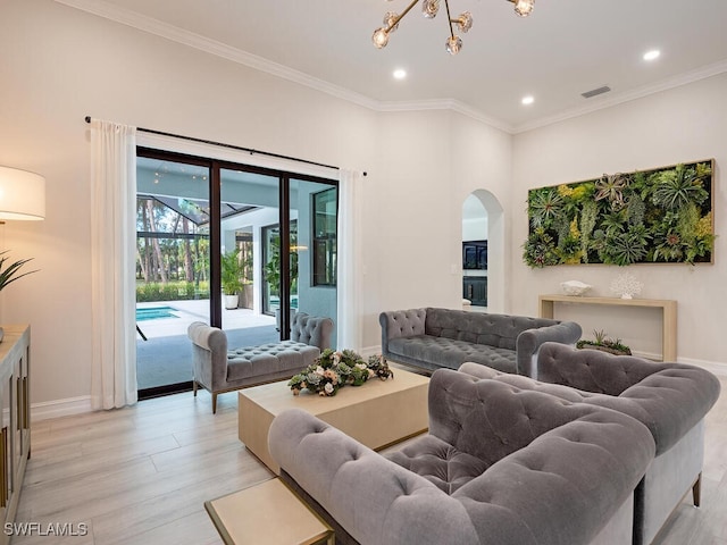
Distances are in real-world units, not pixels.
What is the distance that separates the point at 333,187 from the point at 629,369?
13.5ft

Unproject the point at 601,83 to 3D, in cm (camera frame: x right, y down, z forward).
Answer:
(318, -253, 507)

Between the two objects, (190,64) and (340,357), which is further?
(190,64)

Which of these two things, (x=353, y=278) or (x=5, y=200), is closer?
(x=5, y=200)

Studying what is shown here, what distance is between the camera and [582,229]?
5684mm

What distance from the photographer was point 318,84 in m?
4.91

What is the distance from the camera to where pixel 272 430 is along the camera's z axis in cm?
150

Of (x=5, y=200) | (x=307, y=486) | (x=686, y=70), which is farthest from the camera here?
(x=686, y=70)

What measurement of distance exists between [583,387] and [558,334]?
4.42 ft

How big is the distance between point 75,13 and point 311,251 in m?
3.33

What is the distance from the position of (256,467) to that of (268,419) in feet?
1.23

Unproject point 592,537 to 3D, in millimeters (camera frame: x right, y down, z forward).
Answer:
(612, 709, 1015)

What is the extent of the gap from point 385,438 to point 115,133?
3.52 meters

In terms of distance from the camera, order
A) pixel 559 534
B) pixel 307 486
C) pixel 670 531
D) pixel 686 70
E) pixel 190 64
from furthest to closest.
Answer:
pixel 686 70 > pixel 190 64 > pixel 670 531 > pixel 307 486 > pixel 559 534

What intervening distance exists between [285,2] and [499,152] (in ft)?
13.9

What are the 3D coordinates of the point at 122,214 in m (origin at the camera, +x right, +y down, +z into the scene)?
(-2.23, -0.54, 3.50)

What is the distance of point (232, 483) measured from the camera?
2.31 m

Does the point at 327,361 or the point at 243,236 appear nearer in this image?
the point at 327,361

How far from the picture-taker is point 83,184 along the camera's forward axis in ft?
11.1

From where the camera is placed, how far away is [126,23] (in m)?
3.58

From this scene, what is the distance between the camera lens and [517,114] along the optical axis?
6.07 meters

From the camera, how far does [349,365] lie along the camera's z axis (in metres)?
2.97

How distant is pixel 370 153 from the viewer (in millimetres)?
5520
